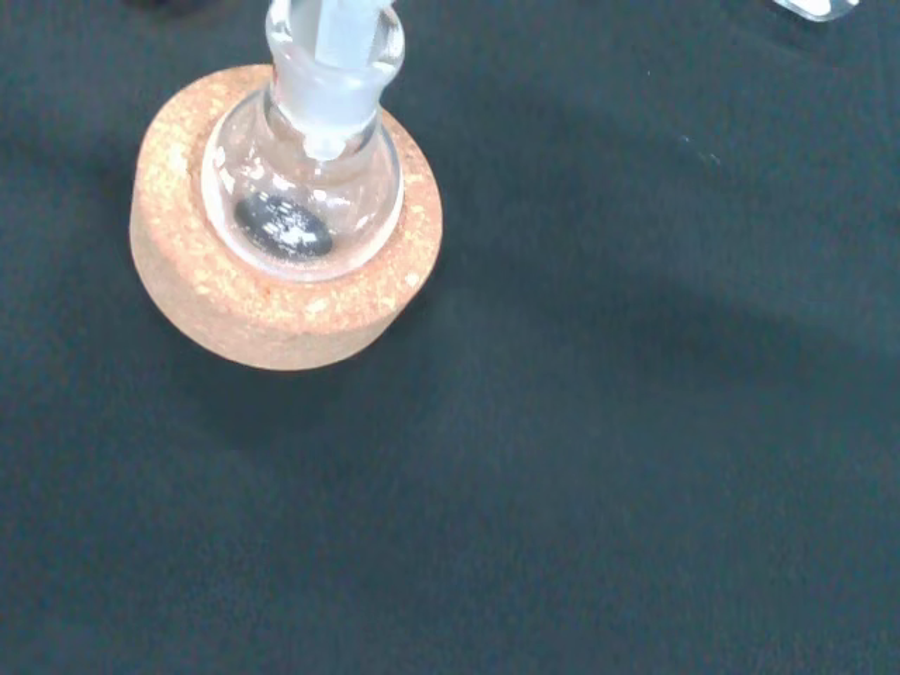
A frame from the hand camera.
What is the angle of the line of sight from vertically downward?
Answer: approx. 32°
